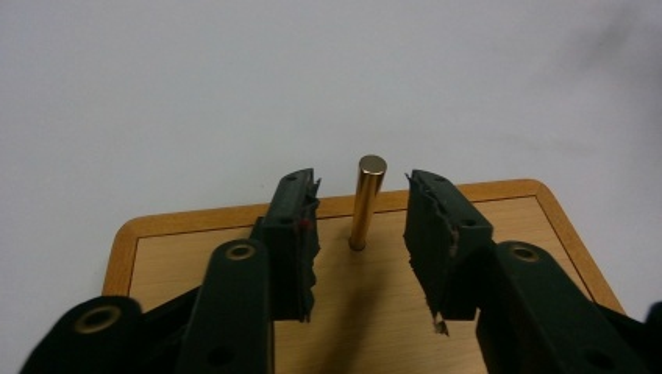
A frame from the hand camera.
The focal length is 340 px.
The estimated depth of the board at (194, 257) from the camera is 0.117 m.
The vector from the upright brass peg at (369, 201) to the board at (194, 257) has a length of 0.064 m.
Along the camera's viewing axis, the surface at (253, 248) is 0.069 m out.
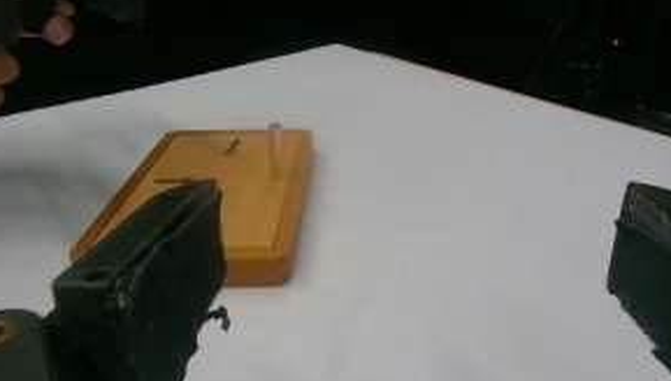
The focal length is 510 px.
The estimated depth of the pale peg at (275, 152) from the camera is 0.359 m.
The vector from the surface at (82, 147) to the board at (249, 203) has a length of 0.221 m.
Along the camera's viewing axis, the board at (249, 203) is 0.320 m out.
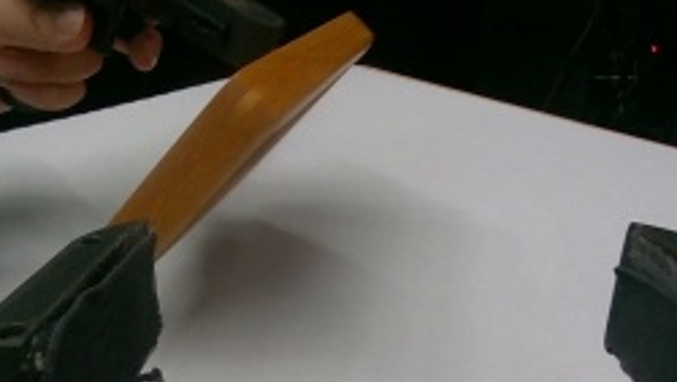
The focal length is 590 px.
The estimated depth of the surface at (586, 104) from the camera is 1.640 m.
The vector from the tilted wooden board at (226, 134) to the surface at (494, 299) has a length of 0.176 m.
Along the camera's viewing axis, the tilted wooden board at (226, 134) is 0.186 m out.
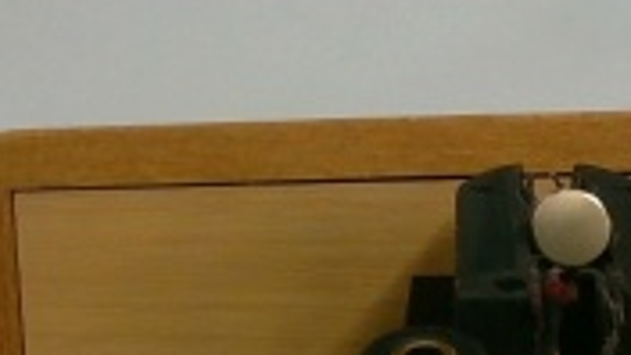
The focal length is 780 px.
The estimated depth of the surface at (489, 105) from the camera is 0.306 m.
The vector from the small metal knob at (571, 220) to the surface at (77, 213) has a length of 0.070 m.
Along the camera's viewing axis, the surface at (77, 213) is 0.115 m out.
